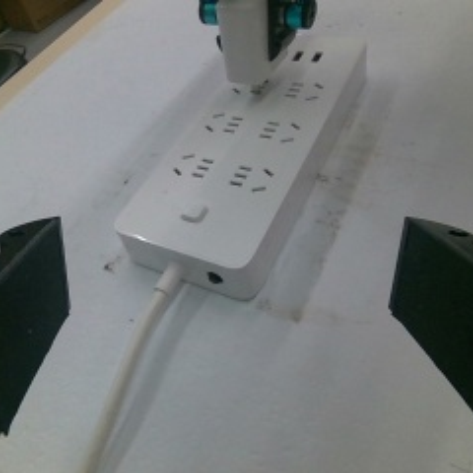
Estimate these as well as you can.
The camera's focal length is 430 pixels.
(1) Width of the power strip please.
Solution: 90mm.
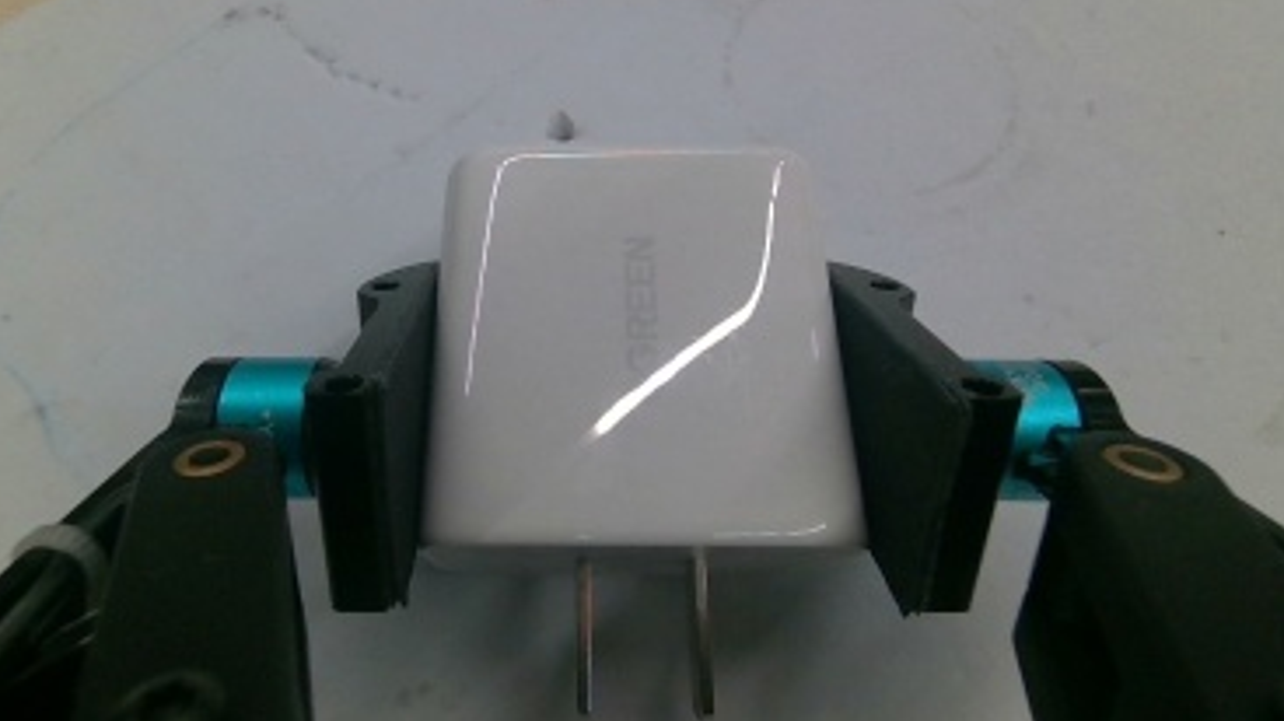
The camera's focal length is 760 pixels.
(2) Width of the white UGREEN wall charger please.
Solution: 41mm.
